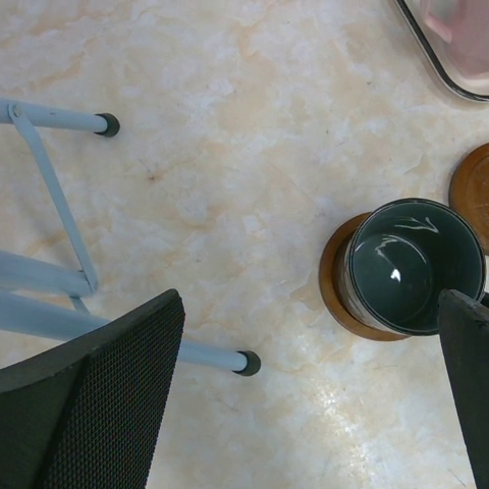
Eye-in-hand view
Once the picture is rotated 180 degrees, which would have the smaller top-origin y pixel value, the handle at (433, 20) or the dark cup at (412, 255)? the dark cup
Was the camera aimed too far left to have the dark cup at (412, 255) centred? yes
